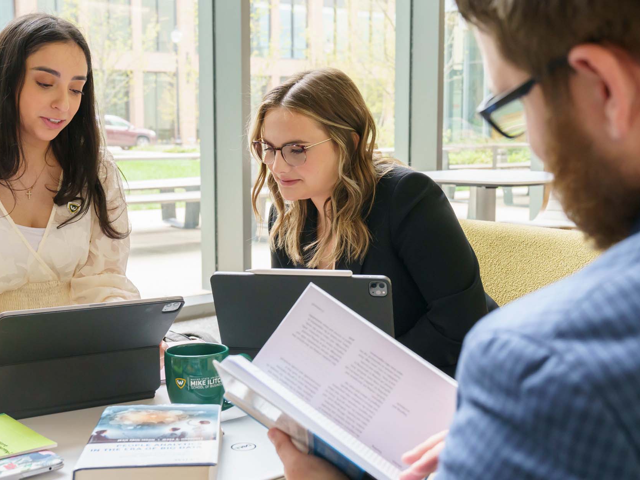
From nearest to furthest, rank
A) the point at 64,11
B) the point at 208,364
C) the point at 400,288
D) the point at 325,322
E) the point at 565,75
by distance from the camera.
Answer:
the point at 565,75 < the point at 325,322 < the point at 208,364 < the point at 400,288 < the point at 64,11

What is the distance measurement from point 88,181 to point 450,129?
3.30 metres

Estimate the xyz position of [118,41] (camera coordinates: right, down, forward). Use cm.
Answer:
(-105, -103, 360)

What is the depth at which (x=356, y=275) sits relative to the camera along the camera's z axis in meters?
1.22

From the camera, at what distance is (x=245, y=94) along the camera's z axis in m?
3.53

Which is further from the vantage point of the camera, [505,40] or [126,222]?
[126,222]

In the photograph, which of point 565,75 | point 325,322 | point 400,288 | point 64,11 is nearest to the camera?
point 565,75

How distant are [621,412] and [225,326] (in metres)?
0.96

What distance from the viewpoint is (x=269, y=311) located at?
1.27m

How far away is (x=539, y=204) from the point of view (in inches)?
208

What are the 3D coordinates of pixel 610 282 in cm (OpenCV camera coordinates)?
(19, 3, 47)

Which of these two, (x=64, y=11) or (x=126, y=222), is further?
(x=64, y=11)

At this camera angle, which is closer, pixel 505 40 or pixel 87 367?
pixel 505 40

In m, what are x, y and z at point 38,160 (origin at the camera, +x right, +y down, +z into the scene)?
(-0.81, -0.23, 2.01)

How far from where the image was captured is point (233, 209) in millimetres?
3730

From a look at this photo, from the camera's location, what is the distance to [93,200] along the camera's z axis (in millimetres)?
2024

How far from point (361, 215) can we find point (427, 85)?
297 cm

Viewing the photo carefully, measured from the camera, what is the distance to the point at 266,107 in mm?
1965

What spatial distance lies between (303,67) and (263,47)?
0.35 meters

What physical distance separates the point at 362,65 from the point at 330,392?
3.91 meters

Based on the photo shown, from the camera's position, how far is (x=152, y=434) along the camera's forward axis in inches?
40.8

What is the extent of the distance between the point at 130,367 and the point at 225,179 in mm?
2515

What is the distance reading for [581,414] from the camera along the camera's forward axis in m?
0.43
